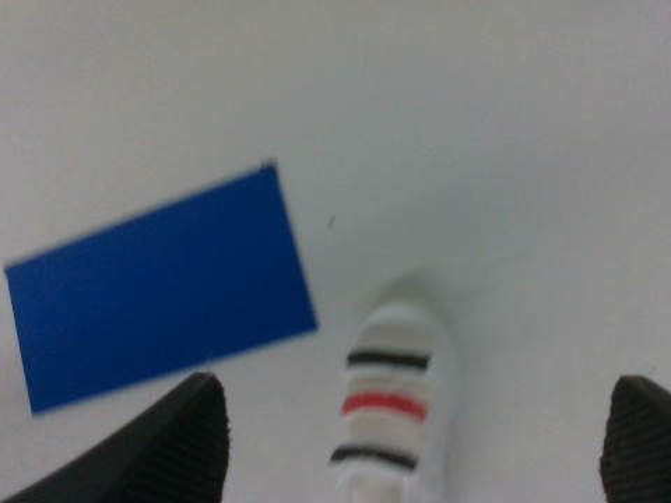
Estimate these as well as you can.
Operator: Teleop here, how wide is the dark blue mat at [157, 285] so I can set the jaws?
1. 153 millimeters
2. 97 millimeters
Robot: 2
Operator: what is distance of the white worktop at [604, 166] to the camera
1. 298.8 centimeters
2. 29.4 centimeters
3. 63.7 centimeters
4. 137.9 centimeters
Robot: 2
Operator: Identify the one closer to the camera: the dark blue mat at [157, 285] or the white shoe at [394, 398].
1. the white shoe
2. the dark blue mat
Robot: 1
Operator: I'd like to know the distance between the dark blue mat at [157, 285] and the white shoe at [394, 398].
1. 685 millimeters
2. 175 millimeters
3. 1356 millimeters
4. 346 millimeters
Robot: 2
